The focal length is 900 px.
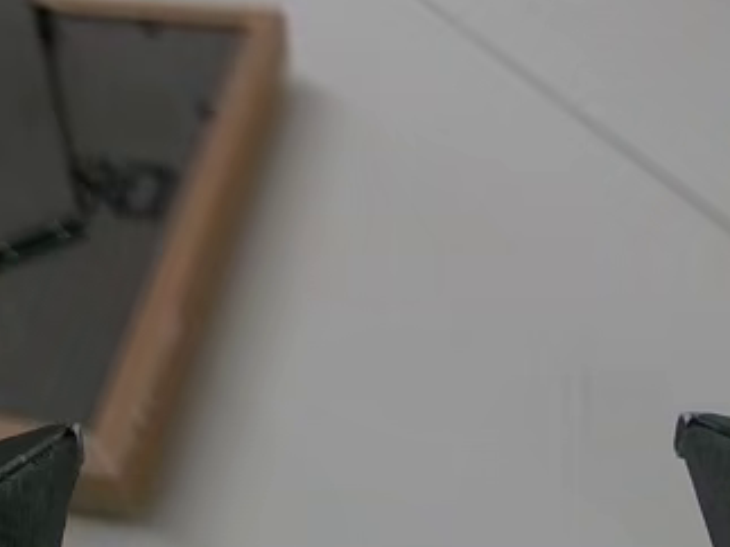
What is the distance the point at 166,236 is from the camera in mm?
209

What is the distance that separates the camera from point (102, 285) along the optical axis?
7.84 inches

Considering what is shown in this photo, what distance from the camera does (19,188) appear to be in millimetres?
216

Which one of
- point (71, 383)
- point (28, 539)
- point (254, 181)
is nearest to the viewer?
point (28, 539)

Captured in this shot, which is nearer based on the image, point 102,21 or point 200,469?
point 200,469

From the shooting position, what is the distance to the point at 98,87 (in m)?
0.245

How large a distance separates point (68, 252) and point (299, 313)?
2.24 inches

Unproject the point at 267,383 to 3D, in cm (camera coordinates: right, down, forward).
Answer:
(-2.3, 2.5, 20.5)

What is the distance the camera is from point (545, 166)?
10.30 inches

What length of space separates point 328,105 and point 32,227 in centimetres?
10.7

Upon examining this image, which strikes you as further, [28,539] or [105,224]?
[105,224]

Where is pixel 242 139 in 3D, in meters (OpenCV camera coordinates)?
(-0.033, -0.035, 0.240)

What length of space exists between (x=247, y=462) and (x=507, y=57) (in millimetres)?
168

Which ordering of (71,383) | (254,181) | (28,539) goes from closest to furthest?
(28,539) → (71,383) → (254,181)

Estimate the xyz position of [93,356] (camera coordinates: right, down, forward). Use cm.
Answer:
(-5.8, 1.8, 18.6)

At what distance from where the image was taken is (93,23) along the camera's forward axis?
0.867 feet

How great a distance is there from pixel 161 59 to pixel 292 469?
12.7 centimetres

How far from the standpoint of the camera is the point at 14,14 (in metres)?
0.263

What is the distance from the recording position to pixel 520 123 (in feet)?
0.902

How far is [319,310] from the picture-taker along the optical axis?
22.1cm

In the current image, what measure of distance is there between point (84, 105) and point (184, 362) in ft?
0.271

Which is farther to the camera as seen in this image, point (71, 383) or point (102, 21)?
point (102, 21)

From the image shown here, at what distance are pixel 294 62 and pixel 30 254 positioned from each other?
0.406 feet
